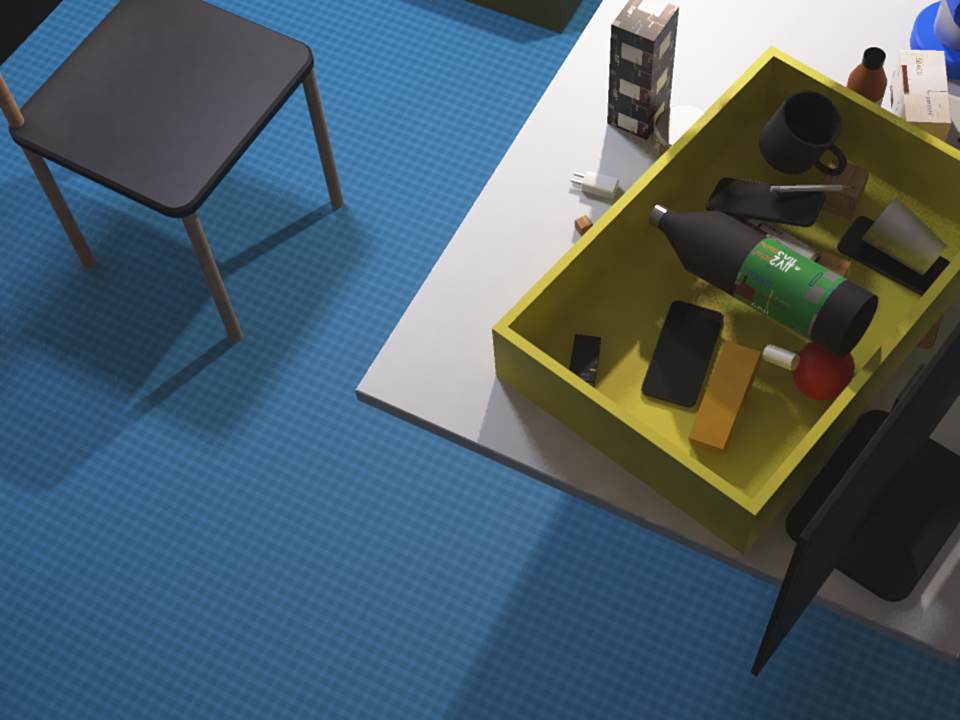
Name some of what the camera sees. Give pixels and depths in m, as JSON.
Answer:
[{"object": "cup", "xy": [905, 237], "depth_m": 1.869}, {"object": "block", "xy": [725, 398], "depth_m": 1.787}]

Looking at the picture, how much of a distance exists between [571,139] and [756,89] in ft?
0.895

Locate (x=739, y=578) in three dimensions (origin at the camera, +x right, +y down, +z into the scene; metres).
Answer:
(0.469, 0.395, 2.561)

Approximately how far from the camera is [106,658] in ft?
8.358

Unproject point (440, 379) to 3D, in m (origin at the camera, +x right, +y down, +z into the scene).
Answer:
(-0.052, 0.026, 1.879)

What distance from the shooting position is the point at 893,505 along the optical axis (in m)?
1.744

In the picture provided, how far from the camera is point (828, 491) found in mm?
1758

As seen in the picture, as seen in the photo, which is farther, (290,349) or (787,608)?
(290,349)

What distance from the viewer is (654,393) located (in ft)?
6.033

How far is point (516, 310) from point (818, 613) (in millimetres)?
1054

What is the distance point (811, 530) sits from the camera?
4.092 ft

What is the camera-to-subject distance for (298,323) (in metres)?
2.886

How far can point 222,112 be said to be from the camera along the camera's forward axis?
8.460 feet

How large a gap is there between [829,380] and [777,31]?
2.138 ft

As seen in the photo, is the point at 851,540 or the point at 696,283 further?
the point at 696,283

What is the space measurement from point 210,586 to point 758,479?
121.3 centimetres

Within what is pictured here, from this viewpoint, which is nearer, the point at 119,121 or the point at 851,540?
the point at 851,540

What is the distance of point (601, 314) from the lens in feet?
6.278
